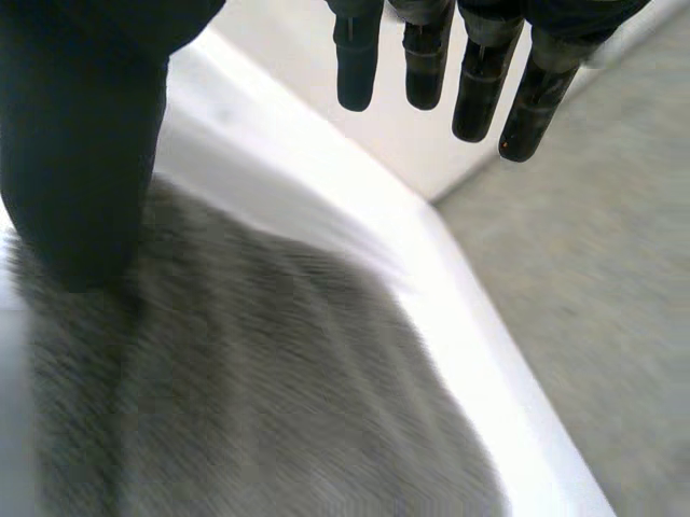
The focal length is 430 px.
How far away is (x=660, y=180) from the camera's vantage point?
0.649m

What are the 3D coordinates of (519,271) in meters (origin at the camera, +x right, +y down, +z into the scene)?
(0.315, 0.030, 0.752)

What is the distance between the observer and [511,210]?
807mm

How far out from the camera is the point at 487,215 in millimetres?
838

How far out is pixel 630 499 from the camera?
0.538m

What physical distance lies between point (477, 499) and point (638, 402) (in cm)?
39.6

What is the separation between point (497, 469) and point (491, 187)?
24.06 inches

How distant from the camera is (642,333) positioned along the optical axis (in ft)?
1.949

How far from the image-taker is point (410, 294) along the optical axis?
47.1 centimetres

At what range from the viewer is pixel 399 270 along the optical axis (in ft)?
1.622

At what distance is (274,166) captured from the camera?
40.8cm

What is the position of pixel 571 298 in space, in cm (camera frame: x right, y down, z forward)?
(36.8, 7.0, 67.4)

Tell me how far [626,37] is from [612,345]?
22.40 inches

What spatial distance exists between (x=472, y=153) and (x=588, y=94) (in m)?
0.229

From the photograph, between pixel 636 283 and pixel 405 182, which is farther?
pixel 405 182

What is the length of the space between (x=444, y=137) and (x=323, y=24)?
1.075 feet

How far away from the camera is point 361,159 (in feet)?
2.313

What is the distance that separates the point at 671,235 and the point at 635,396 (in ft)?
0.786

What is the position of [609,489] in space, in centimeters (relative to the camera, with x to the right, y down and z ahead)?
(35.5, 31.0, 55.6)

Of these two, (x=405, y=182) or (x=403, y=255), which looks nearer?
(x=403, y=255)
